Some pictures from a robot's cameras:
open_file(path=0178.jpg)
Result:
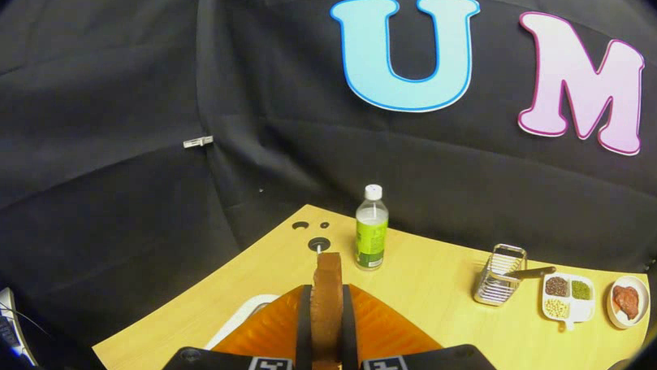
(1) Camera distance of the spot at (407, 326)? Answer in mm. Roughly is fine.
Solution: 95 mm
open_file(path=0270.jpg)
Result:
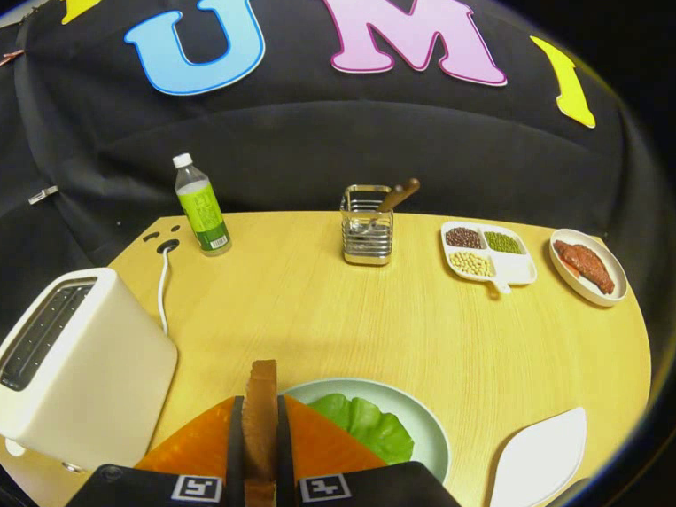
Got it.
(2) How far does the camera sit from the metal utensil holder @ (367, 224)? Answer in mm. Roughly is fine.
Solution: 421 mm
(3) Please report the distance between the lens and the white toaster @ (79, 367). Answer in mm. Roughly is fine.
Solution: 131 mm
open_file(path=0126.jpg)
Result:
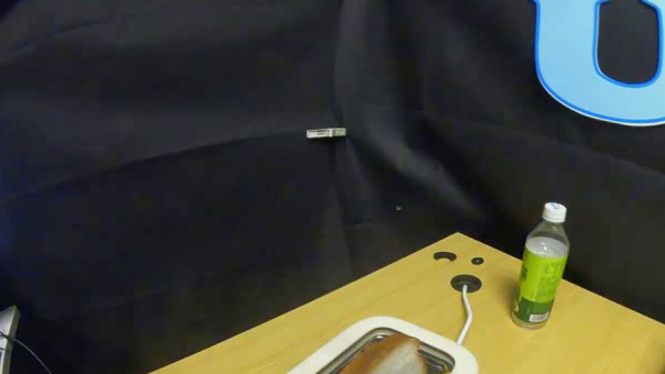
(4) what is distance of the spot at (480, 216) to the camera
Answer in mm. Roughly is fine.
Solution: 727 mm
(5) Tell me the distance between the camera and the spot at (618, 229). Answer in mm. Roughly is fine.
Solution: 467 mm
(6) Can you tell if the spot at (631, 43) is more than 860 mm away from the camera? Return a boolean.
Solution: false
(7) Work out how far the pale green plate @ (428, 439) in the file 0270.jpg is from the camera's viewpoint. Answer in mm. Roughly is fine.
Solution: 202 mm
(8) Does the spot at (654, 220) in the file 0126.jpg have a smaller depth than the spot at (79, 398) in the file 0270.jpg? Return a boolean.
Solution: false
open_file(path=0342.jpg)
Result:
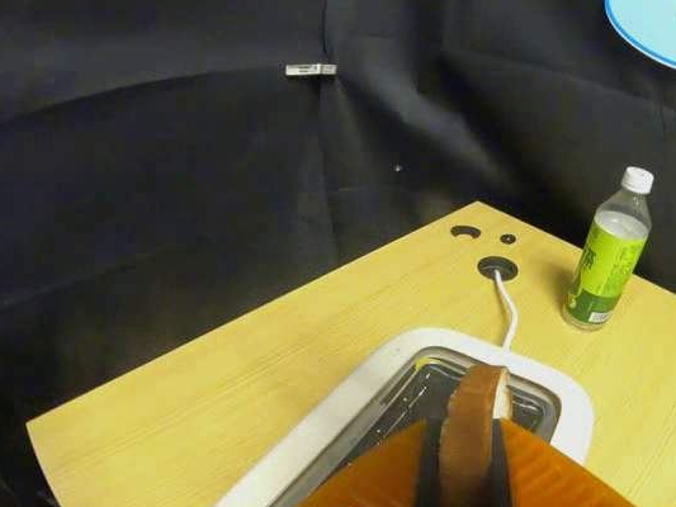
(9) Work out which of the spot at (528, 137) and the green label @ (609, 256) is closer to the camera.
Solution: the green label @ (609, 256)
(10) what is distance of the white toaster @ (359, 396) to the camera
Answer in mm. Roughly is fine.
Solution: 181 mm
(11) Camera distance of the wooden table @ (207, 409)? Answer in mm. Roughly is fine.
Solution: 350 mm
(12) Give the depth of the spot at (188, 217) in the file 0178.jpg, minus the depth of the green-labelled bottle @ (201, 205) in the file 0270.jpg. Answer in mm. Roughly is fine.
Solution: 320 mm
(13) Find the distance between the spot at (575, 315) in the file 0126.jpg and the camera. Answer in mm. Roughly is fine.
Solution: 440 mm
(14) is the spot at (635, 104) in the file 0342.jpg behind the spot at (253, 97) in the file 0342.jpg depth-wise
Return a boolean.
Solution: false
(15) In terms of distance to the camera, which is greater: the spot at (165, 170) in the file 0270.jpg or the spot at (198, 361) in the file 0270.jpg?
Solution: the spot at (165, 170) in the file 0270.jpg
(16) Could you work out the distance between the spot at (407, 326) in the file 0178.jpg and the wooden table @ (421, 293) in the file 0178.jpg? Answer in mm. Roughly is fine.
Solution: 439 mm
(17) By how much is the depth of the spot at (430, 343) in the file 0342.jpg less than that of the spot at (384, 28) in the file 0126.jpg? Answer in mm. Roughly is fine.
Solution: 613 mm
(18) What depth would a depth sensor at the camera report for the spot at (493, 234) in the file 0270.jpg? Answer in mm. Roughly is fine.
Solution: 484 mm
